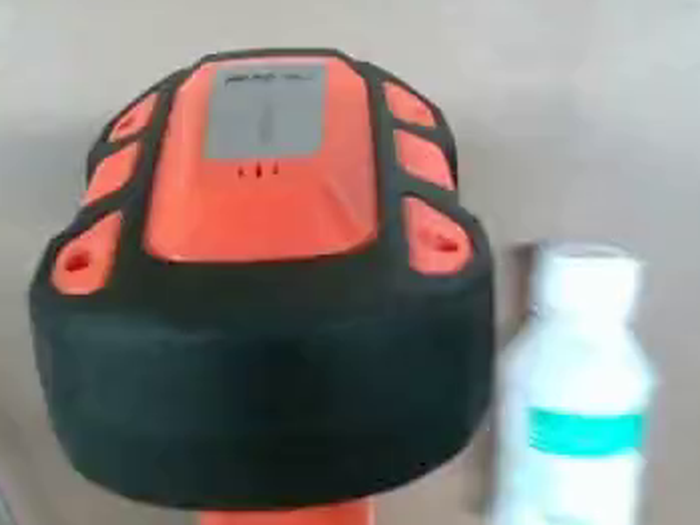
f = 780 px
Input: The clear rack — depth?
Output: Not in frame.
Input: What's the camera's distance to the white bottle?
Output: Approx. 227 mm.
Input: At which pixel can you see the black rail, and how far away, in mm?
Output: No black rail in this image.
